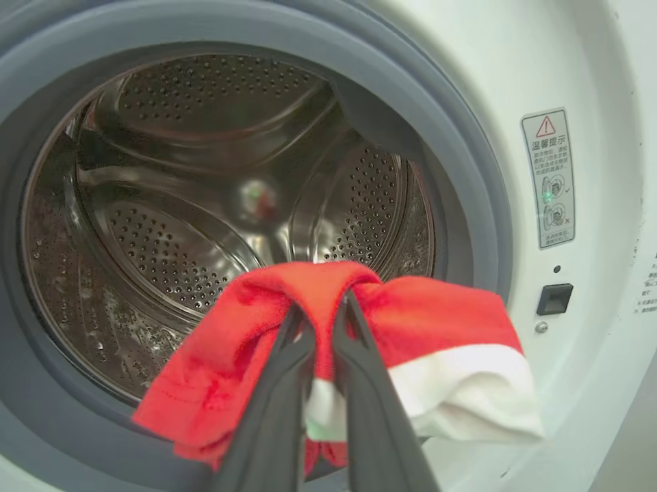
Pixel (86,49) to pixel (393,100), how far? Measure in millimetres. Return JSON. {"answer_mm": 122}
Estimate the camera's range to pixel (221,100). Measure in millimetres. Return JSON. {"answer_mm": 410}
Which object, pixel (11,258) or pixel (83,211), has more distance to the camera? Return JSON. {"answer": "pixel (83,211)"}
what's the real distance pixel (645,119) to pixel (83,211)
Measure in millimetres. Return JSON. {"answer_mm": 558}
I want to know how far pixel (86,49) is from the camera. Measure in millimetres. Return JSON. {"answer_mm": 119}
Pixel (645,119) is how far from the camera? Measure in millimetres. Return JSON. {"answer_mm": 156}
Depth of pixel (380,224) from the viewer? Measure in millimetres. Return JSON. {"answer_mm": 511}
